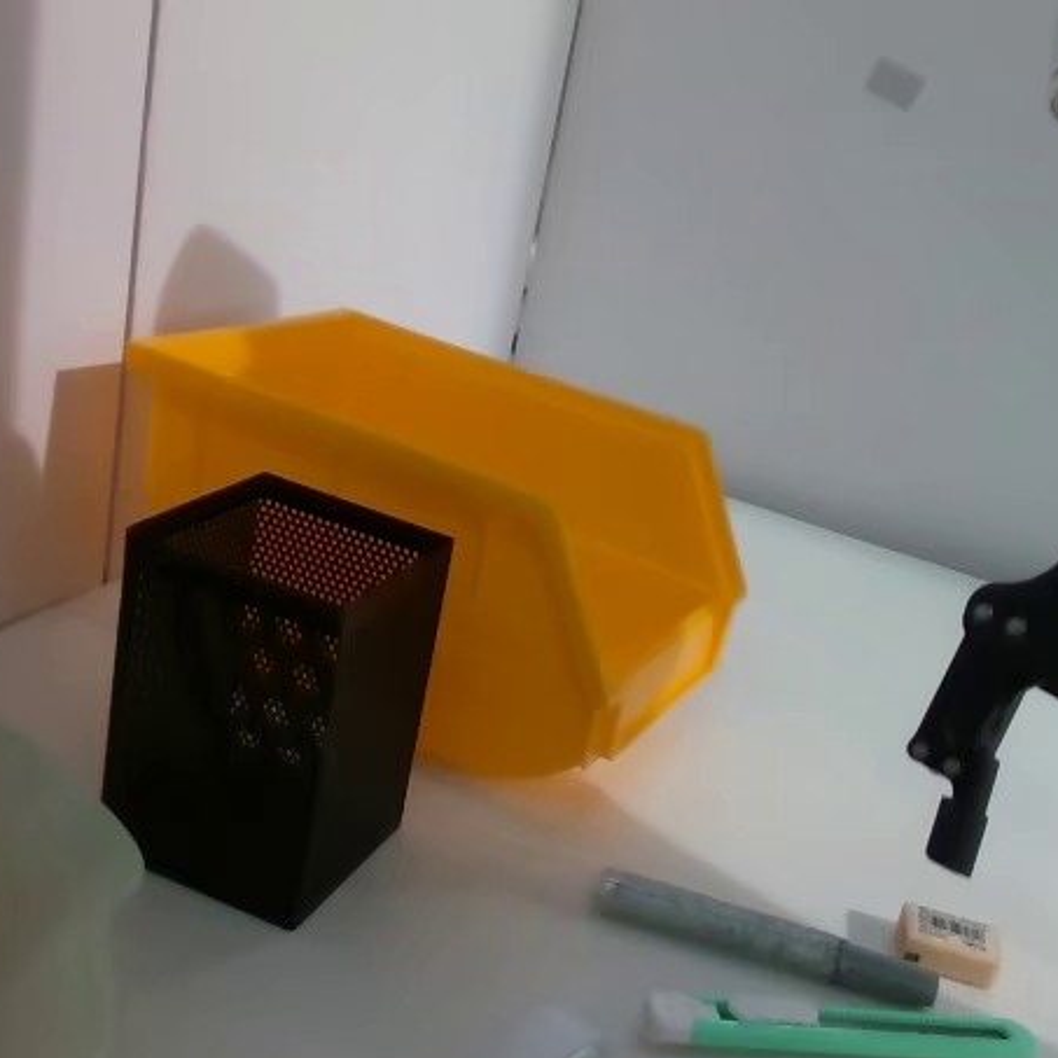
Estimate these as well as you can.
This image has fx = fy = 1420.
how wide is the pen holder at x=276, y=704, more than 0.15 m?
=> no
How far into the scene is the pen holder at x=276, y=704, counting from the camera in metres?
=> around 0.404 m
